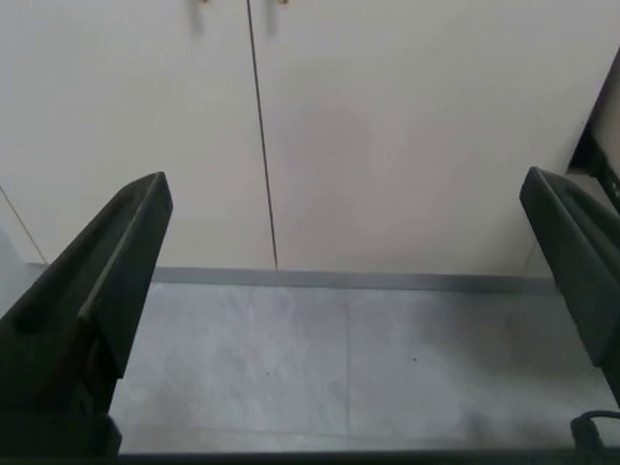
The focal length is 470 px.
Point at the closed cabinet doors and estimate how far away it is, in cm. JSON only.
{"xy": [403, 84], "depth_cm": 56.2}
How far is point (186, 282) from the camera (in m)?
0.915
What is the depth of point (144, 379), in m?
0.790
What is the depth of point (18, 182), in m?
0.682
